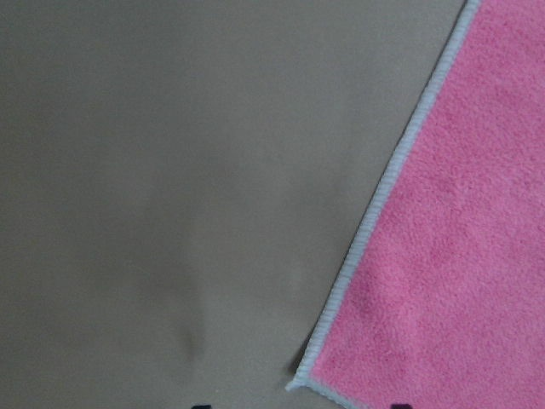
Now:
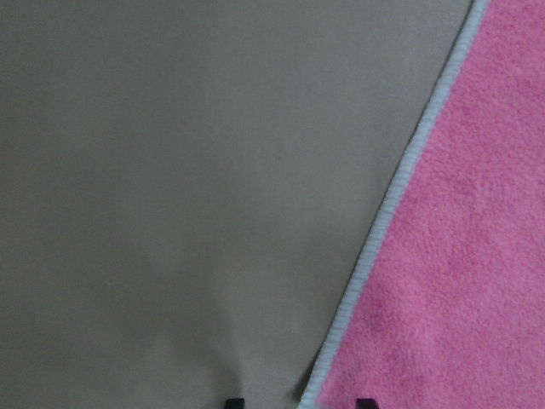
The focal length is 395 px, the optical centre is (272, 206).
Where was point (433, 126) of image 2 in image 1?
[419, 130]
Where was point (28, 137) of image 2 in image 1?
[56, 134]
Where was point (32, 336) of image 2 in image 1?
[58, 312]
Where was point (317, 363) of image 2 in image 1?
[311, 340]
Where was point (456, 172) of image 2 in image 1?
[439, 172]
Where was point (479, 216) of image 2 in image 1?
[459, 211]
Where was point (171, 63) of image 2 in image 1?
[185, 69]
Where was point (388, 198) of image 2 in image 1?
[377, 194]
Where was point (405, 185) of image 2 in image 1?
[393, 182]
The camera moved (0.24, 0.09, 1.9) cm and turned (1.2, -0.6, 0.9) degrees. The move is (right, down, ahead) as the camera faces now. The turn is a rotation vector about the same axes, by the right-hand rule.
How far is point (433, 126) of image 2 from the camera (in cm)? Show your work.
In image 1: (419, 130)
Lens distortion: small
With the camera's turn undone = (419, 130) rotated by (-1.2, 0.6, -0.9) degrees = (422, 136)
Shift in x = 422 - 433 = -11 px
Pixels from centre = 422 - 272 = 150 px
Depth = (focal length * move right - pixels from centre * move ahead) / shift = (395 * 0.24 - 150 * 1.9) / (-11) = (94.8 - 285) / (-11) = -190.2 / (-11) = 17.3 cm
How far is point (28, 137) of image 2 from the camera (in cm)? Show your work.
In image 1: (56, 134)
Lens distortion: small
With the camera's turn undone = (56, 134) rotated by (-1.2, 0.6, -0.9) degrees = (61, 146)
Shift in x = 61 - 28 = 33 px
Pixels from centre = 61 - 272 = -211 px
Depth = (focal length * move right - pixels from centre * move ahead) / shift = (395 * 0.24 - (-211) * 1.9) / 33 = (94.8 - (-400.9)) / 33 = 495.7 / 33 = 15.0 cm
